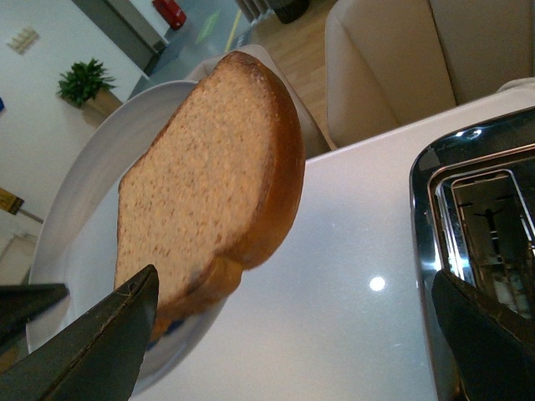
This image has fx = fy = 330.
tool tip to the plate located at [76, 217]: 23.4 cm
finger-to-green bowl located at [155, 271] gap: no green bowl visible
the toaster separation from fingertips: 22.6 cm
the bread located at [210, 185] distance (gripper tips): 5.4 cm
